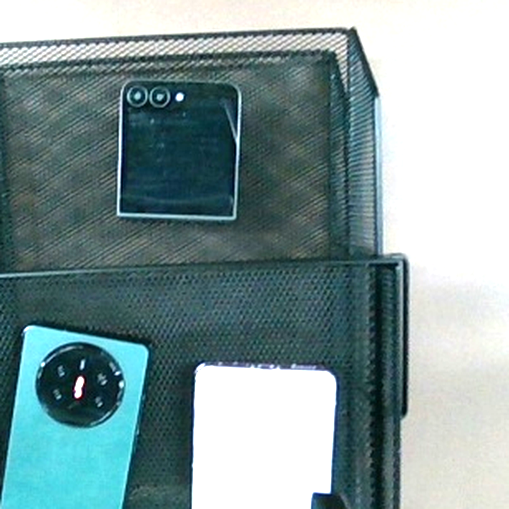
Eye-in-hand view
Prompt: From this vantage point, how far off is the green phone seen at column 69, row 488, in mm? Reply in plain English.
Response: Approximately 356 mm.

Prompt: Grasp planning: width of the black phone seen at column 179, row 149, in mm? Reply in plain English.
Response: Around 69 mm across.

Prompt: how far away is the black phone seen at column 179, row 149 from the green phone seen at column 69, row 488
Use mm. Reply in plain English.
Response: About 205 mm.

